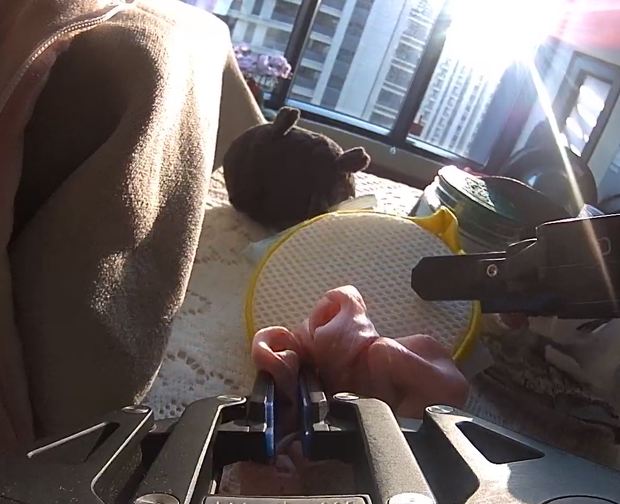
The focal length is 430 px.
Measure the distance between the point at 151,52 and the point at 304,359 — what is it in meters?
0.096

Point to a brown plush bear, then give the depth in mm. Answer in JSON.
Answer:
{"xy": [288, 177], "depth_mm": 256}

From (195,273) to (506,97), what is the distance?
262.6 centimetres

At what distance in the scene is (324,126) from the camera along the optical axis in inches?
84.53

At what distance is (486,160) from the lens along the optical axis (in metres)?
2.478

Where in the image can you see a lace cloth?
[207, 338]

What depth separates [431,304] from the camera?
0.177 meters

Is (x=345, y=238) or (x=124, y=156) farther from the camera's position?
(x=345, y=238)

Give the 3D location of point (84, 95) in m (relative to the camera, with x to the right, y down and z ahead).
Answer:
(-0.055, -0.040, 0.092)

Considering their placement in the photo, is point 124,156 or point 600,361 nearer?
point 124,156

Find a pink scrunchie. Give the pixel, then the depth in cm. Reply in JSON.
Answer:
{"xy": [357, 344], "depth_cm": 12.1}

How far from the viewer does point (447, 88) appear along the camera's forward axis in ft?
7.430

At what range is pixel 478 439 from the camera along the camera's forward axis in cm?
7.8

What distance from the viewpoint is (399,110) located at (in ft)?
7.404

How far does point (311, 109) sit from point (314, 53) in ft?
0.993

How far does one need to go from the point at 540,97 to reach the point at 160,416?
2.672 m

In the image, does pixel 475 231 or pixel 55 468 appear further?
pixel 475 231

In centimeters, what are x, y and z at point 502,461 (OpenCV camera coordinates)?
(3.8, 4.0, 7.0)

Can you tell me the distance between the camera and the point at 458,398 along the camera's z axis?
11.8cm

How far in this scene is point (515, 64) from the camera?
7.265 ft
